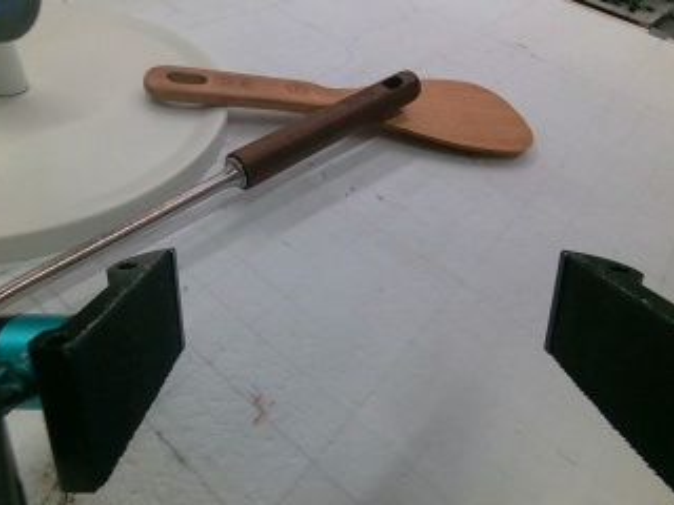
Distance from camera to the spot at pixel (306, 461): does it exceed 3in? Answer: yes
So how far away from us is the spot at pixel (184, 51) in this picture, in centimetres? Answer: 26.6cm
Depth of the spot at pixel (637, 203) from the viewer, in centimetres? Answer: 26.4cm
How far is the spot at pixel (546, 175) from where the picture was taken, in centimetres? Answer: 26.5cm
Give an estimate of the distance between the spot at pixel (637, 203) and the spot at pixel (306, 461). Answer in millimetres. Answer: 239mm
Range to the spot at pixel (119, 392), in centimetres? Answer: 7.3cm
